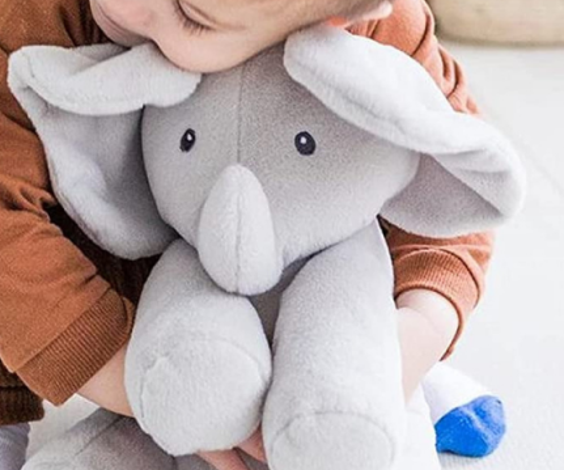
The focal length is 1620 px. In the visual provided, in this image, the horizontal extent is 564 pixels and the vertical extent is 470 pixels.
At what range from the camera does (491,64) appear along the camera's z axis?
2.37 m

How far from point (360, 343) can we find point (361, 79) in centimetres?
12

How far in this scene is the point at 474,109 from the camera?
94cm

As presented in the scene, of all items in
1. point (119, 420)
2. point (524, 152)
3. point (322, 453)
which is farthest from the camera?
point (524, 152)

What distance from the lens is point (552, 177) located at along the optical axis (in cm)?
167

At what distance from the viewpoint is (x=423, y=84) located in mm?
788

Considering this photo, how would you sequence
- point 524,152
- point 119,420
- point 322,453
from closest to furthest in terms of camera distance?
point 322,453, point 119,420, point 524,152

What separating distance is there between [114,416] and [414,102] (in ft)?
0.79

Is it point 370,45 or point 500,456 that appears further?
point 500,456

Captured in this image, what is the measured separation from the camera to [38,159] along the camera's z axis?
824 millimetres

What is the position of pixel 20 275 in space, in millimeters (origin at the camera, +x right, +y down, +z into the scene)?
(-129, 20, 795)

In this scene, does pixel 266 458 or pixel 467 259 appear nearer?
pixel 266 458

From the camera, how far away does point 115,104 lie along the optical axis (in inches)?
30.8

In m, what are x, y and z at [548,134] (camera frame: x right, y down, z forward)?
(0.31, -0.12, 1.87)

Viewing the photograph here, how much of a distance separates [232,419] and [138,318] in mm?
77

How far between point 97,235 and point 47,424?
8.7 inches

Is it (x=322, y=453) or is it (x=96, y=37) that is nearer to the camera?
(x=322, y=453)

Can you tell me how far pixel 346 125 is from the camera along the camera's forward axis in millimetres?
782

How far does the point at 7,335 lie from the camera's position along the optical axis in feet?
2.63

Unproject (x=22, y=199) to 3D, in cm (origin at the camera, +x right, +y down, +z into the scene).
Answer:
(-13, -2, 81)

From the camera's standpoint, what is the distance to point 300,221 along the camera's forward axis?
0.78 m

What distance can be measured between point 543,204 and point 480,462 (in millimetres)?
627

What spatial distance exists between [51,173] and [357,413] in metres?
0.21
